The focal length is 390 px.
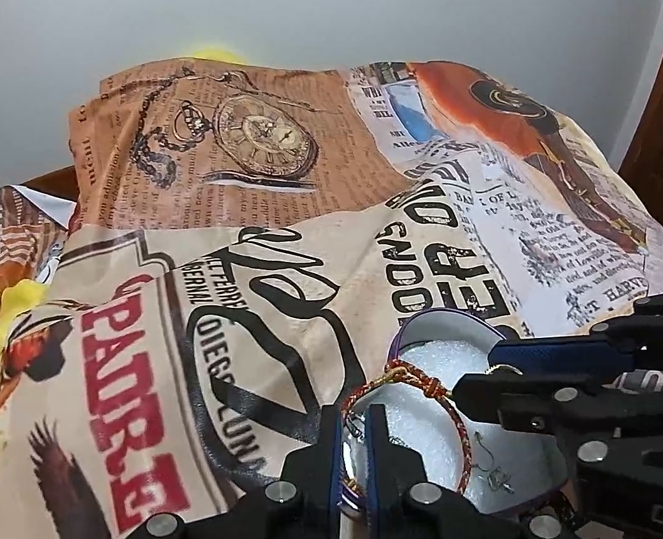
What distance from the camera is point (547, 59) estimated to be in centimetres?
128.9

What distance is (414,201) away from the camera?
28.0cm

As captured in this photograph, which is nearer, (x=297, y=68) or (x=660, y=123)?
(x=297, y=68)

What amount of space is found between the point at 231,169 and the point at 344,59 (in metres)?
1.028

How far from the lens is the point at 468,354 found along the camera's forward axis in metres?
0.171

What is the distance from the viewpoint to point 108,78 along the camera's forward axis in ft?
1.562

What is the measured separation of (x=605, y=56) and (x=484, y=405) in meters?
2.028

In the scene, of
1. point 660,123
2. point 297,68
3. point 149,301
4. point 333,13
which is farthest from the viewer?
point 660,123

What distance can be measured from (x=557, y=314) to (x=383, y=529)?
0.199 meters

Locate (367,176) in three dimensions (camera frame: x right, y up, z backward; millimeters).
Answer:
(41, 110, -446)

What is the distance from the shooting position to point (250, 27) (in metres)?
1.028

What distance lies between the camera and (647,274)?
0.239 meters

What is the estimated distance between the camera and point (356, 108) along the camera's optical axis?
57.2cm

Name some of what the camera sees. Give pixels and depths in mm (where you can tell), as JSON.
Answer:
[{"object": "small earring", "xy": [497, 478], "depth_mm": 126}, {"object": "cloth", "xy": [262, 267], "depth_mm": 253}, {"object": "red-and-gold braided bracelet", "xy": [406, 387]}]

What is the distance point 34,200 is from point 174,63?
0.402m

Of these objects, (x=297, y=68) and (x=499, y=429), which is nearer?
(x=499, y=429)

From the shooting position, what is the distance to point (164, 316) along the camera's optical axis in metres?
0.183

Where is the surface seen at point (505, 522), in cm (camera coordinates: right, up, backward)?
(3.6, -5.2, -6.2)
